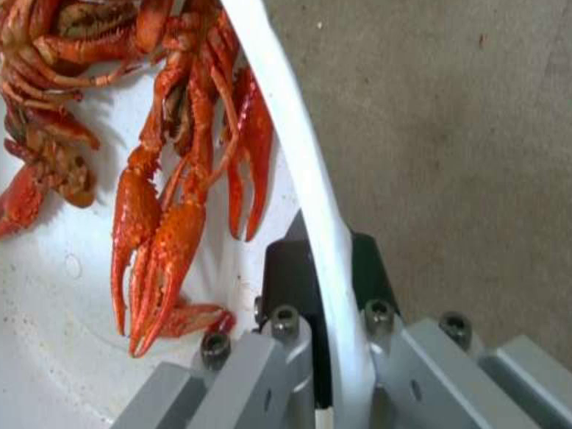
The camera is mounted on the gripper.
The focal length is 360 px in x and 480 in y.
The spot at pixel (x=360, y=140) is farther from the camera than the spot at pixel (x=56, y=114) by 54.0 cm.
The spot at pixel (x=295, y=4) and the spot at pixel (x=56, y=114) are 60.4 cm apart.
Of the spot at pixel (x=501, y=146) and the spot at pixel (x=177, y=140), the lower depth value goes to the spot at pixel (x=177, y=140).
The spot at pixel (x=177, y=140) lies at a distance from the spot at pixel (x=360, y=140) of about 58.9 cm.
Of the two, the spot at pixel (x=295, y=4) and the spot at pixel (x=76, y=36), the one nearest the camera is the spot at pixel (x=76, y=36).
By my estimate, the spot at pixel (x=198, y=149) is 14.9 cm from the camera.
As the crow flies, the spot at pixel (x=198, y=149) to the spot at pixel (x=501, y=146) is 64.7 cm.
